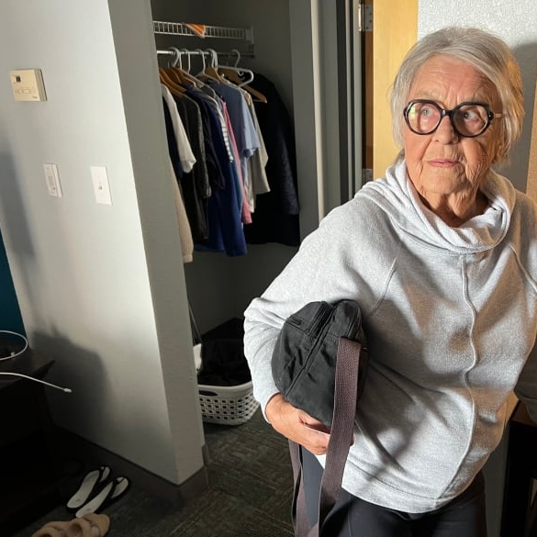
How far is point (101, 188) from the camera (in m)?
1.607
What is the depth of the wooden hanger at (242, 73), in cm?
259.4
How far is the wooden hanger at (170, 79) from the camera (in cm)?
227.7
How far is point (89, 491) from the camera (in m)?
1.977
